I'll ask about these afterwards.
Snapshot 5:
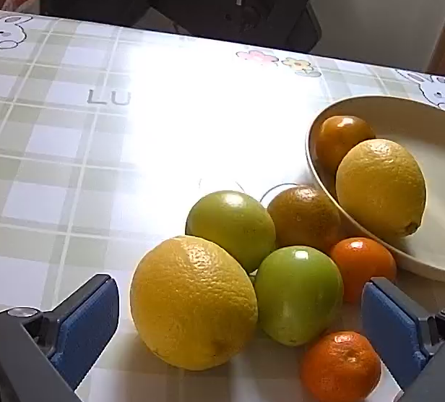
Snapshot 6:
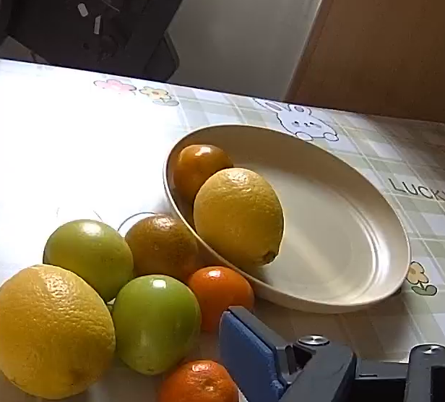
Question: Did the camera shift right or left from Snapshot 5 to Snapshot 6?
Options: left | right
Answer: right

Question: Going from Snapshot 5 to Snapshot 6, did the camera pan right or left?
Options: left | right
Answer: right

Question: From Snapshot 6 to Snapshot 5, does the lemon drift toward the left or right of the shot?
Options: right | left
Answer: right

